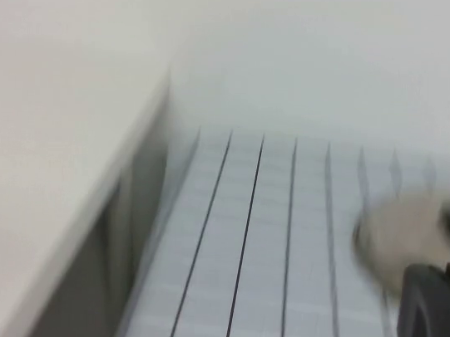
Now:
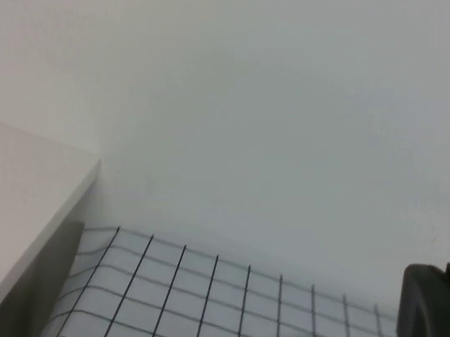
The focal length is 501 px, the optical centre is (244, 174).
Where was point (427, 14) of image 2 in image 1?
out of view
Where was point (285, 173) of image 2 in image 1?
[341, 45]
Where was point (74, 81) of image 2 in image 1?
[131, 2]
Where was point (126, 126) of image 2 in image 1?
[185, 35]
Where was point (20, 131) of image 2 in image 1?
[94, 68]
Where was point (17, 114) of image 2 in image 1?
[89, 48]
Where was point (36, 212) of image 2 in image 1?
[125, 116]
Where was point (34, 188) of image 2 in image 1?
[118, 101]
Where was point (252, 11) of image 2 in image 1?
out of view
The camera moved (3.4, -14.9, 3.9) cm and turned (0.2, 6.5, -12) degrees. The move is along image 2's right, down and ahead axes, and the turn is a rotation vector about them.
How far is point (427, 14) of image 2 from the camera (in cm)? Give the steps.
Match in image 1: out of view, so can't triangulate
Depth by eye ≈ 53.7 cm
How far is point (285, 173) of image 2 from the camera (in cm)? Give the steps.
Match in image 1: (341, 45)
Lens distortion: small
Corrected for the turn = (341, 45) rotated by (-0.2, -6.5, 12) degrees = (307, 66)
Shift in y = 66 - 173 = -107 px
Pixels from centre = 66 - 174 = -108 px
Depth = (focal length · move down - pixels from centre · move ahead) / shift = (501 · (-14.9) - (-108) · 3.9) / (-107) = (-7464.9 - (-421.2)) / (-107) = -7043.7 / (-107) = 65.8 cm
